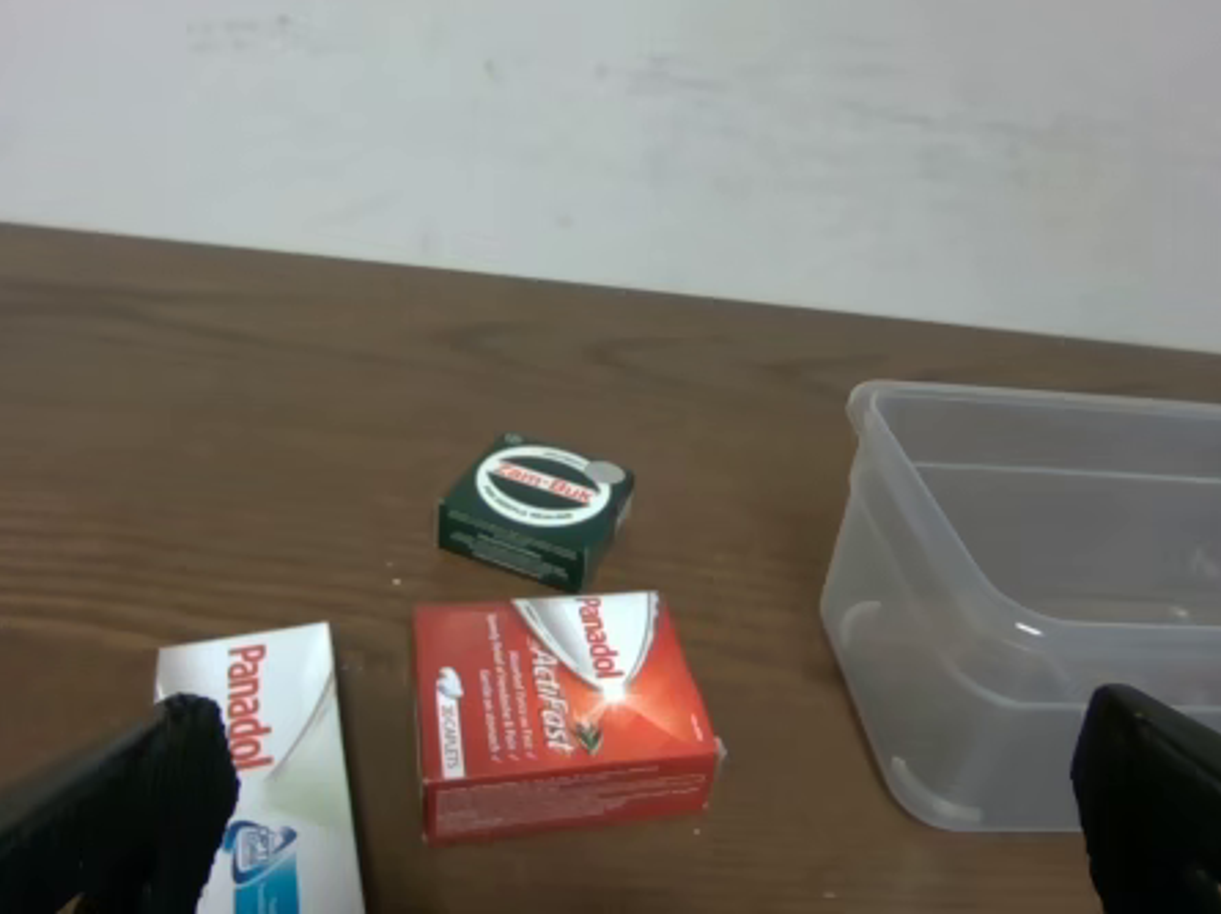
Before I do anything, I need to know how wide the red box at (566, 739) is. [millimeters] 85 mm
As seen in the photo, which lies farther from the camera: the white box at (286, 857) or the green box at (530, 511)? the green box
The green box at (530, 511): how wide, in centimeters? 6.9 cm
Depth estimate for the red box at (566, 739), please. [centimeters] 26.1 cm
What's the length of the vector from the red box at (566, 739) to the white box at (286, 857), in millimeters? 80 mm
